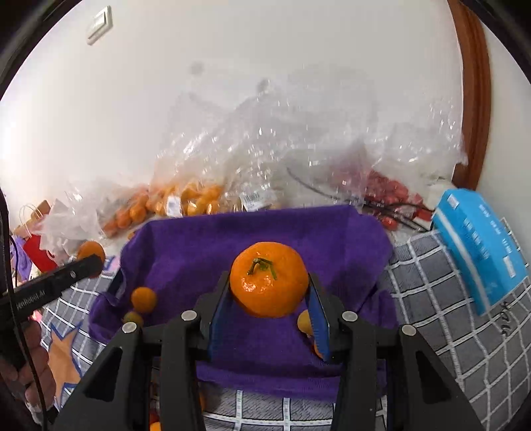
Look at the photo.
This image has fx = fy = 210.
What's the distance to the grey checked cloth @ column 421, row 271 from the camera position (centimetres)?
18.6 centimetres
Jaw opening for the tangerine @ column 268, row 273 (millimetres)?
42 millimetres
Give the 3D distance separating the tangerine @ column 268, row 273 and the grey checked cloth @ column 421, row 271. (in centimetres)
19.9 centimetres
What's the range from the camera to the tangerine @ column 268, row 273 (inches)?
4.0 inches
